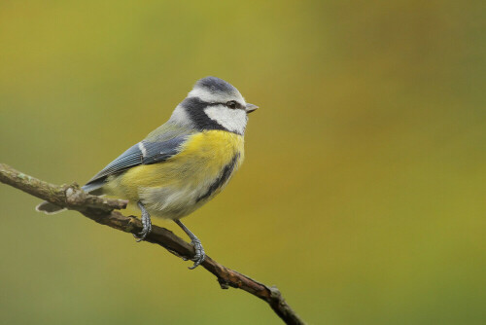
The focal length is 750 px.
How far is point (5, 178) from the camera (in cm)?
22.2
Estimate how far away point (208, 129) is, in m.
0.340
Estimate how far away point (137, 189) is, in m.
0.325
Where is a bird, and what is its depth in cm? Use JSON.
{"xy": [180, 159], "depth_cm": 32.9}
